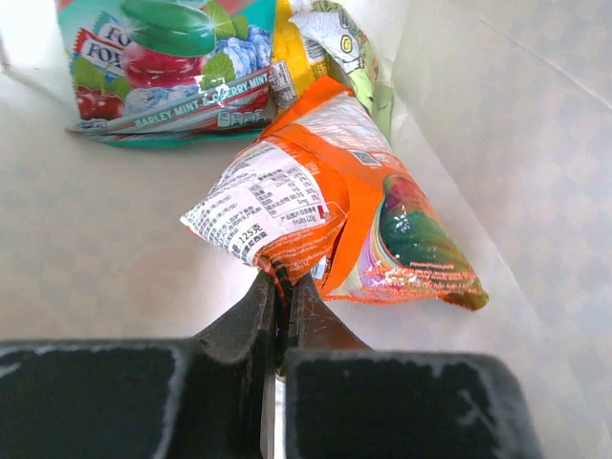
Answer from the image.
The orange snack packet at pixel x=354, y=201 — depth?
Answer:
Roughly 13.6 centimetres
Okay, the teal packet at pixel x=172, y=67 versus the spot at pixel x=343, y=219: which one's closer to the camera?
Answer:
The spot at pixel x=343, y=219
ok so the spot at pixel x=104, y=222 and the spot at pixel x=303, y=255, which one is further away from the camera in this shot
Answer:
The spot at pixel x=104, y=222
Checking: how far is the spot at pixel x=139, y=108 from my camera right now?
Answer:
Roughly 22.4 centimetres
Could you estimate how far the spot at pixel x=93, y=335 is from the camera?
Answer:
Roughly 23.8 centimetres
